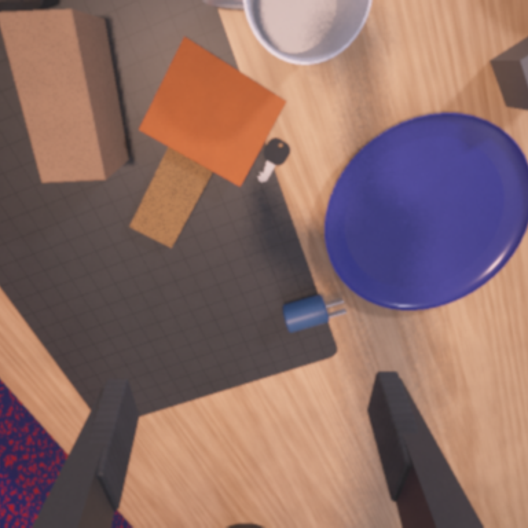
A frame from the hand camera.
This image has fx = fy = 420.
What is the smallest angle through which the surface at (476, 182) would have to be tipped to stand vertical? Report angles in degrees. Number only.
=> 90
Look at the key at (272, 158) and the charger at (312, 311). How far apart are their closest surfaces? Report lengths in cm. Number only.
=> 12.5
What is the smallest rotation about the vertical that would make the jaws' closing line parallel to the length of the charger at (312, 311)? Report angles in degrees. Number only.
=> 17
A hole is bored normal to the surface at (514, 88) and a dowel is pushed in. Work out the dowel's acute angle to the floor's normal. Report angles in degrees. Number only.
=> 90
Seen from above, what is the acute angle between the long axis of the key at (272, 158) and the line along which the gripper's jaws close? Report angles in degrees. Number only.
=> 60
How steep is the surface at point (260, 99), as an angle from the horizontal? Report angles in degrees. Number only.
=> 13
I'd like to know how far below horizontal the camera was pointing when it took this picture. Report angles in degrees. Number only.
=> 64
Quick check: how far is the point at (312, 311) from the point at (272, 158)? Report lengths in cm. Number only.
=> 14.8
